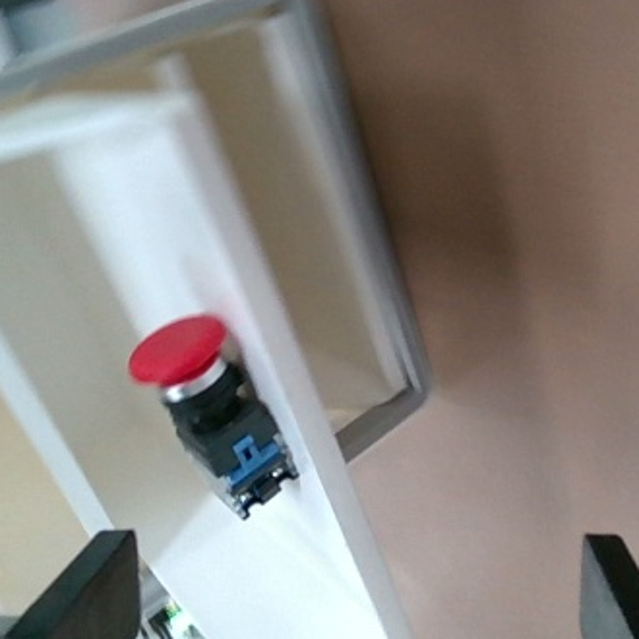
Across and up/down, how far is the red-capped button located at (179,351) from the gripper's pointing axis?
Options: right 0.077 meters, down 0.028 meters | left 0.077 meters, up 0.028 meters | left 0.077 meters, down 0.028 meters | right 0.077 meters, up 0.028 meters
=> left 0.077 meters, up 0.028 meters
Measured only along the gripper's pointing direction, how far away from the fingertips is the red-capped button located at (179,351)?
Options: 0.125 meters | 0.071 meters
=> 0.125 meters
